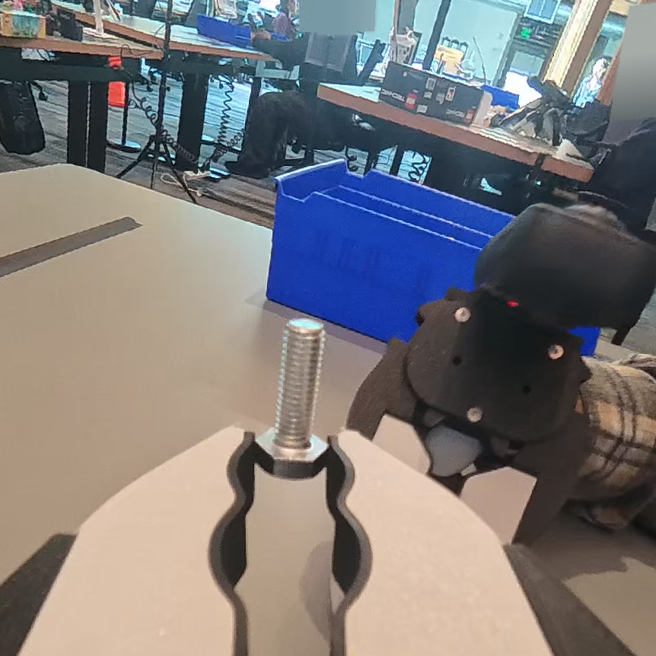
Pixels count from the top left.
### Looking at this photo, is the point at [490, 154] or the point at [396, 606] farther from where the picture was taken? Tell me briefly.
It would be the point at [490, 154].

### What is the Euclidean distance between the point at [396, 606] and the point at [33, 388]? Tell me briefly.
About 33.5 cm, straight-line.

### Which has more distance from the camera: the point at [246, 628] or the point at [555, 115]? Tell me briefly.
It's the point at [555, 115].

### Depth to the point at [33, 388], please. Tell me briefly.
The camera is 35.6 cm from the point at [33, 388].

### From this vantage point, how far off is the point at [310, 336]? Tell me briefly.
Around 11.4 cm.

